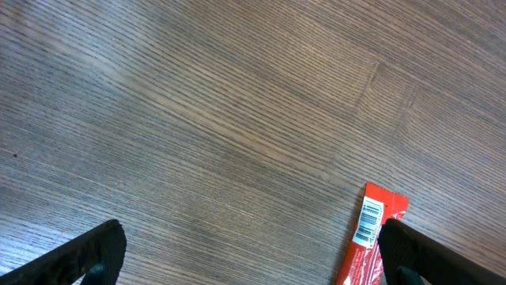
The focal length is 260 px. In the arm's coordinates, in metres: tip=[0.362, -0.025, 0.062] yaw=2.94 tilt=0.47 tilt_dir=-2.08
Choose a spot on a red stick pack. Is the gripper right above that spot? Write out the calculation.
Red stick pack: at (383, 204)
Going straight down, the gripper lands at: (235, 193)
Error right in the picture ≈ 0.105 m
Error up in the picture ≈ -0.009 m
Picture right, in the arm's axes = (cos(yaw), sin(yaw)) = (cos(2.94), sin(2.94)) = (-0.980, 0.200)
Picture up, in the arm's axes = (-sin(yaw), cos(yaw)) = (-0.200, -0.980)
Move = error right · picture right + error up · picture up = 0.105 · (-0.980, 0.200) + (-0.009) · (-0.200, -0.980) = (-0.101, 0.030) m
Target = tip + move = (0.362, -0.025) + (-0.101, 0.030) = (0.261, 0.005) m
Distance to move = √((-0.101)² + 0.030²) = 0.105 m
Lined up (within 0.02 m)? 0.105 ≥ 0.02, so no
